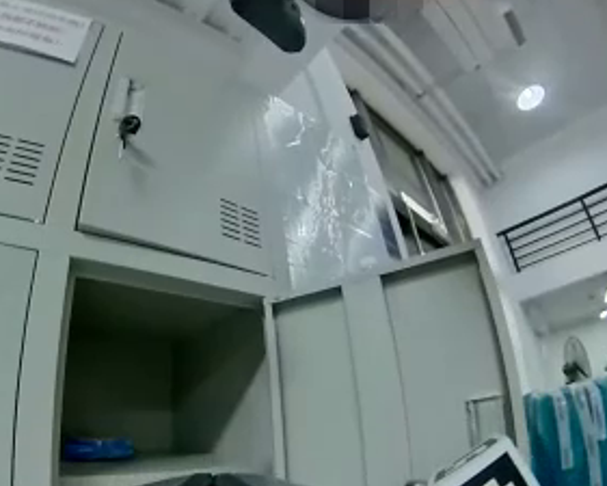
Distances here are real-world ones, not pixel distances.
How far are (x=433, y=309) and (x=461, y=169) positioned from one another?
6.85m

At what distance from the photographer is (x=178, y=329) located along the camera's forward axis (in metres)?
0.57

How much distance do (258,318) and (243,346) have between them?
0.194 ft

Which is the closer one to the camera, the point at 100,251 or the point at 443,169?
the point at 100,251

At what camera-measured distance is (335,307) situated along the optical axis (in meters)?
0.38

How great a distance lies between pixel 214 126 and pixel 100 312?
0.35 meters

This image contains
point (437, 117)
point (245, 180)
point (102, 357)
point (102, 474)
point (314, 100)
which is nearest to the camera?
point (102, 474)

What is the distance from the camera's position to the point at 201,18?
1.44 meters

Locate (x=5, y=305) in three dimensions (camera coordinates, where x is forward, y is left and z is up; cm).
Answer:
(19.1, 24.0, -4.1)

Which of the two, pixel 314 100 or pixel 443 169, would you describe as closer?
pixel 314 100

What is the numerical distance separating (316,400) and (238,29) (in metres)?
1.75

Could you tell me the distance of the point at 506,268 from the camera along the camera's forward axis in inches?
220.02

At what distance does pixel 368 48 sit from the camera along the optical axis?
4106mm

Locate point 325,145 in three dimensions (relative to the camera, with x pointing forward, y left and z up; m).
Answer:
(0.906, -0.062, 0.260)

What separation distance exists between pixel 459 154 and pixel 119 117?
259.97 inches

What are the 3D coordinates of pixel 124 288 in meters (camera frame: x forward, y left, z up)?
(0.348, 0.213, -0.049)

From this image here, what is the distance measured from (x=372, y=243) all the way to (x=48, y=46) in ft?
2.48

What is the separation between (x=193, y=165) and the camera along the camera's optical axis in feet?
1.40

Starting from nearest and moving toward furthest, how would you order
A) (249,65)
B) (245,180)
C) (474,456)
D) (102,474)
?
(474,456) → (102,474) → (245,180) → (249,65)

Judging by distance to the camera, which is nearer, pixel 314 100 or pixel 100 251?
pixel 100 251

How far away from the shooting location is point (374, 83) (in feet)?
14.33

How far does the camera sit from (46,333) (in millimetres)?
207

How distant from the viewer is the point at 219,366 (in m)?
0.53
